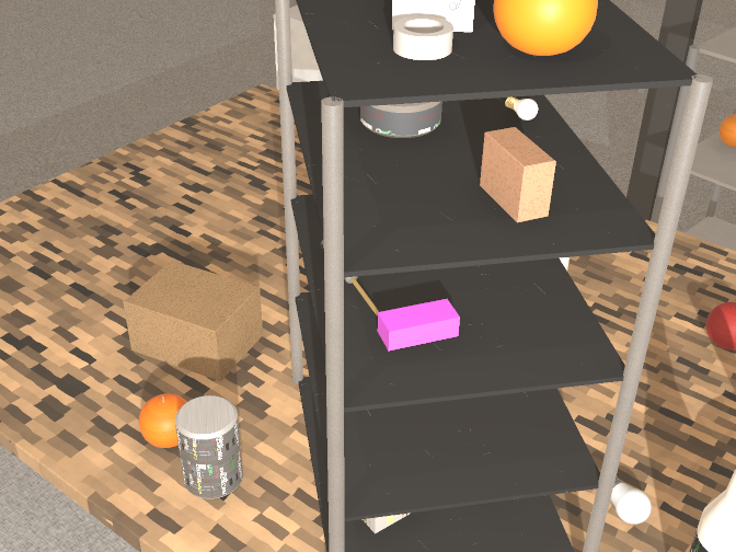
What's the z-distance of the can at column 209, row 446 from the camera? [cm] Number only. 107.0
Of the bulb at column 522, row 107 and the point at column 198, row 489, which is a longer way from the camera? point at column 198, row 489
How far is the point at column 520, row 50 from the can at column 209, row 446? [cm] Number only. 59.3
The point at column 138, row 168 is how far from the camera? [cm] Number only. 181.3
